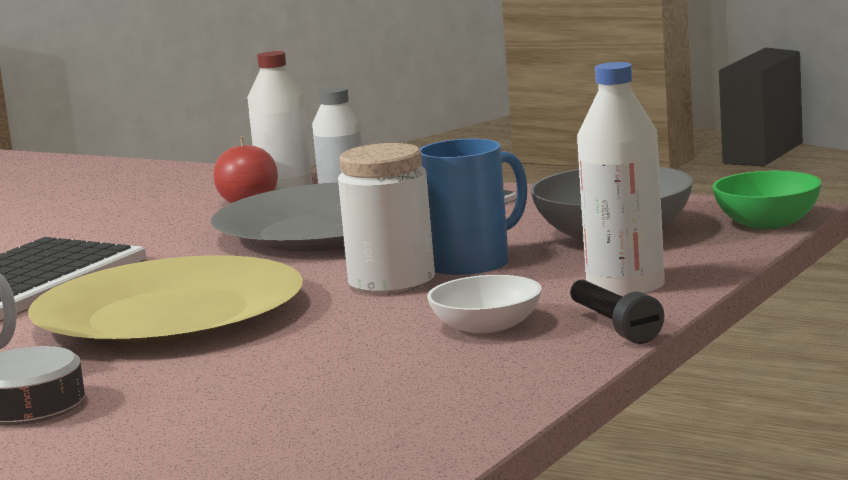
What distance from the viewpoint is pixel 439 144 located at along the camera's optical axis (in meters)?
1.71

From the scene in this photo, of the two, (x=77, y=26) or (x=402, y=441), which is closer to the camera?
(x=402, y=441)

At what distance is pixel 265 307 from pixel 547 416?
1.121 ft

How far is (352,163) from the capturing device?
5.270ft

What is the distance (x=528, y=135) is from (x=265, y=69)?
9.056 feet

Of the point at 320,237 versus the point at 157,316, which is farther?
the point at 320,237

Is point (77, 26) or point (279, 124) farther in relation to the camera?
point (77, 26)

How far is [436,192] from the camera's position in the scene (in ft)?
5.44

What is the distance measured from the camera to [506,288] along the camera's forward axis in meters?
1.56

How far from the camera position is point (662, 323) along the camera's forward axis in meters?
1.45

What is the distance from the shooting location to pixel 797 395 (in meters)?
3.05

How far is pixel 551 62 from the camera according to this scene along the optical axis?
464.1 centimetres

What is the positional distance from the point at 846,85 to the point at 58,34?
1.89 meters

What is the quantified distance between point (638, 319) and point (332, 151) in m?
0.60

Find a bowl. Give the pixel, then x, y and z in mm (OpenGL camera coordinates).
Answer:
(485,295), at (51, -46, -1559)

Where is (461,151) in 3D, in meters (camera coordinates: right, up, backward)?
(0.034, 0.080, -1.714)

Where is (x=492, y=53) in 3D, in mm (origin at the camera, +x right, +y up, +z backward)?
(191, 521, -5275)

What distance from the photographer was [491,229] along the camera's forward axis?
166.8 centimetres

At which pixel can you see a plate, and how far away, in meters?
(165,298), 1.663 meters
